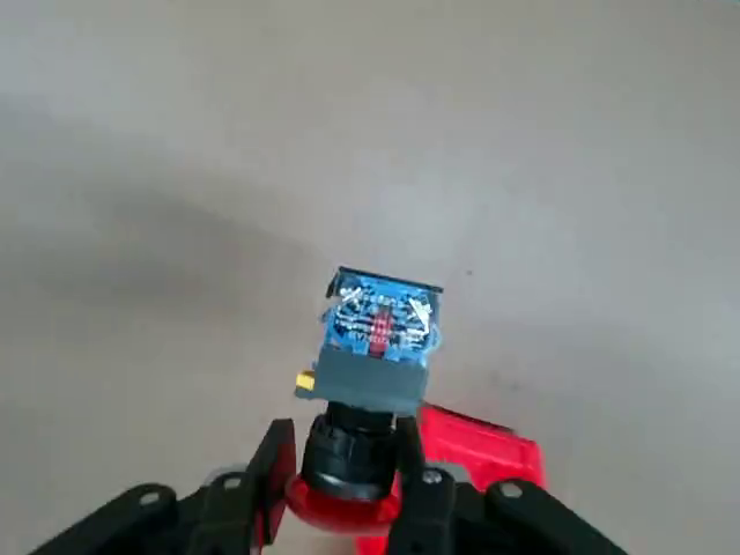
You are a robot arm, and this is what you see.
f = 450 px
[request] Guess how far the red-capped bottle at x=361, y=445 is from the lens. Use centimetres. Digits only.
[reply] 12.7
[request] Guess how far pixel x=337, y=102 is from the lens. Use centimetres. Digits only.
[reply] 33.5
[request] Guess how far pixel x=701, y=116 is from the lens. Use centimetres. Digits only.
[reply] 37.9
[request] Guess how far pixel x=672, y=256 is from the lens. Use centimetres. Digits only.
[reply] 40.0
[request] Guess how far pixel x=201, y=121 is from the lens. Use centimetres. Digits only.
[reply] 32.4
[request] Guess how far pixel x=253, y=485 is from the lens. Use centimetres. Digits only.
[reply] 10.7
